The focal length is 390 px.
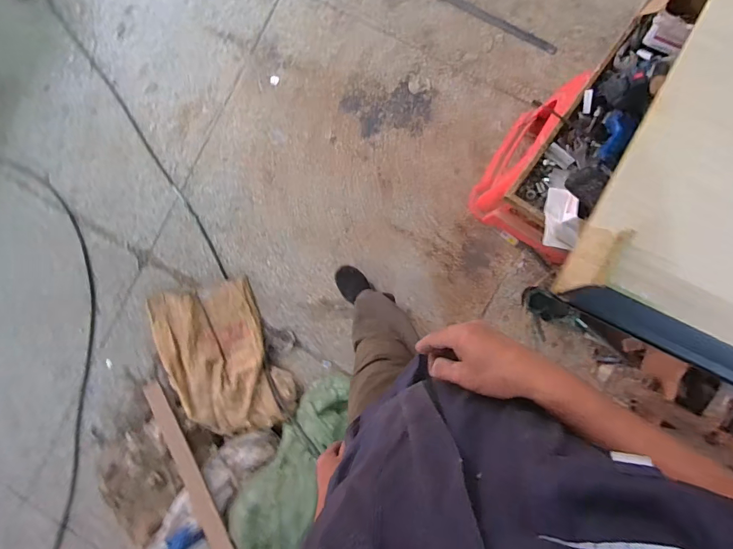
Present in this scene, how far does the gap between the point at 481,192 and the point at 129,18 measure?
1.545m

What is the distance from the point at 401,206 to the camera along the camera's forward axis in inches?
56.84

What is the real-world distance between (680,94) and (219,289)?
1.449 m

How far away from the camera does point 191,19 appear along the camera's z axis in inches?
58.45

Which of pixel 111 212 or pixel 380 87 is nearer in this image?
pixel 380 87

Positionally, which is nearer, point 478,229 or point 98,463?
point 478,229

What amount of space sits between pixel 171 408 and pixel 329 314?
704 millimetres

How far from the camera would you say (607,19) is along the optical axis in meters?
1.349

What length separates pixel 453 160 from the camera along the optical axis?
1.400m

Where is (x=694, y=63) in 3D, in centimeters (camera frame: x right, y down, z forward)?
(38.4, -24.7, 45.4)

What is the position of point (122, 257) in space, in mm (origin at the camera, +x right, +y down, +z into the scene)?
(-992, -70, 1580)

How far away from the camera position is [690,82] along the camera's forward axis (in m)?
0.456

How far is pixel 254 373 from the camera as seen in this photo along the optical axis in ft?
4.821

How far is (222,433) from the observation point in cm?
146.0

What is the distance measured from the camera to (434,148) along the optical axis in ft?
4.620

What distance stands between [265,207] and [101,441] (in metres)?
1.183

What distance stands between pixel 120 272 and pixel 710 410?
1.950 meters

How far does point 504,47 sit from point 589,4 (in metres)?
0.332

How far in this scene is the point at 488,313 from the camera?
4.627ft

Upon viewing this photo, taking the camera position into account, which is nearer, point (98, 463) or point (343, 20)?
point (343, 20)

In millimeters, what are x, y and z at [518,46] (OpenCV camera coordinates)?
(537, -802, 1367)
